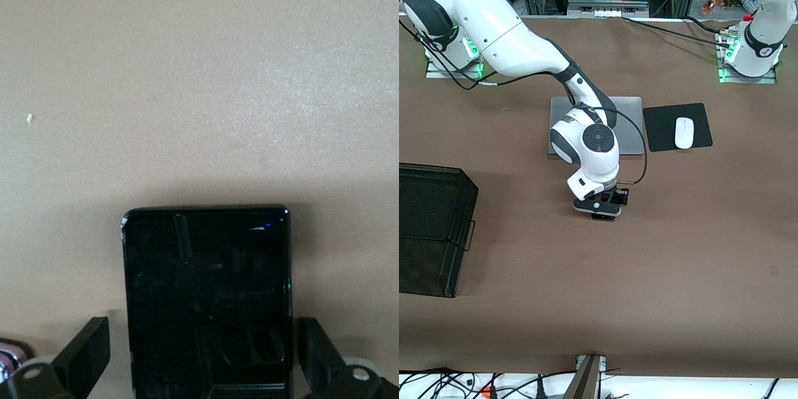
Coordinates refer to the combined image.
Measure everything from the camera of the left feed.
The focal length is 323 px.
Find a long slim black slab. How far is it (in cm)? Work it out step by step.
Location: (206, 299)
Edge pixels: (127, 305), (291, 302)
Apparent span = √((291 − 127)² + (305 − 302)²) = 164 px
Actual span ≈ 6.6 cm
Distance from the camera = focal length × actual span ÷ apparent span = 323 × 6.6 ÷ 164 = 13.0 cm
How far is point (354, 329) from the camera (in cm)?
13.5
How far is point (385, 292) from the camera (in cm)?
13.1
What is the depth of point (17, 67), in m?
0.142
